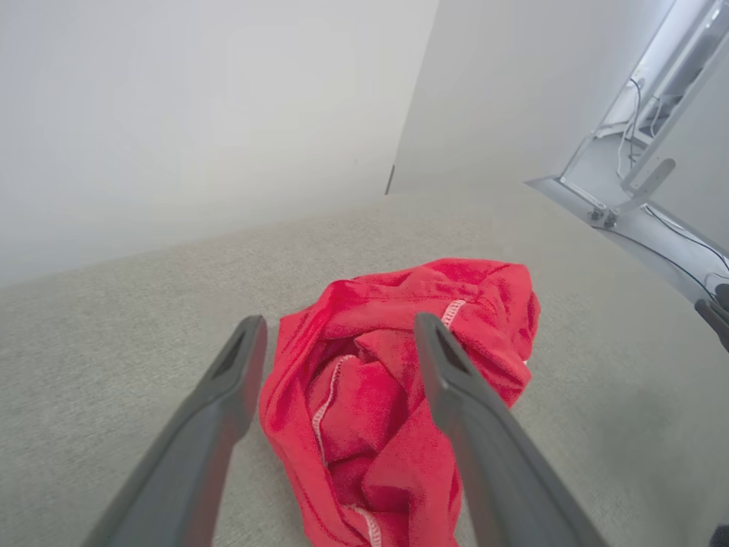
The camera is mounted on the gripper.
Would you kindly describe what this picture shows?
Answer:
A crumpled red cloth with pale stitched edging lies on a greyish flat surface between two dark gripper fingers, with pale panels behind it and some cables at the upper right.
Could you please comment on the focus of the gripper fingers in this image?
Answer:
They are blurry
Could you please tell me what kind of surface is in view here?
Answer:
A plain, greyish-beige flat surface
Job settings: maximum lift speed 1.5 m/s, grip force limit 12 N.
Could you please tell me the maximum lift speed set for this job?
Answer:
The maximum lift speed is set to 1.5 m/s.
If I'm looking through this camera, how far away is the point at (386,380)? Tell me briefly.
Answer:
Roughly 221 mm.
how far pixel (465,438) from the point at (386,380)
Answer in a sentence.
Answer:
The distance is about 154 mm.
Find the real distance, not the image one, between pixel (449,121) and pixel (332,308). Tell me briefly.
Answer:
Around 705 mm.
